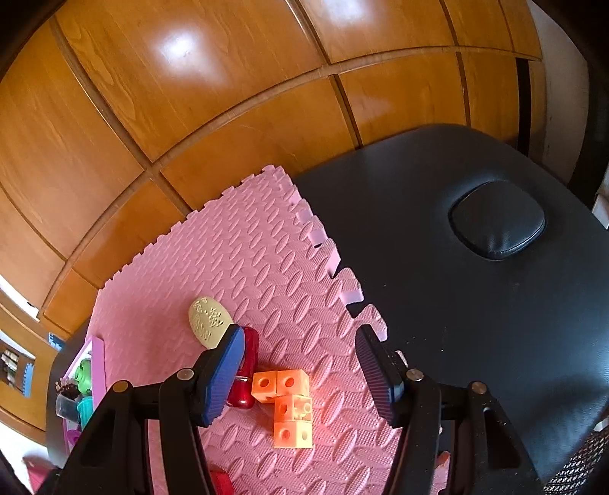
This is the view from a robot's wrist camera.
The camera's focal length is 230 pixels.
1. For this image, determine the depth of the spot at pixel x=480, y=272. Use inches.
7.3 inches
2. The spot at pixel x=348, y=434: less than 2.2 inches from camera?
No
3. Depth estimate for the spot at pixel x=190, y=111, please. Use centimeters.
31.2 centimeters
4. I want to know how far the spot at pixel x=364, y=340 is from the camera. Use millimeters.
100 millimeters
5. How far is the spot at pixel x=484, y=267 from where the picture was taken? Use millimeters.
185 millimeters
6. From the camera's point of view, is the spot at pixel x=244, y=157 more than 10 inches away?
Yes
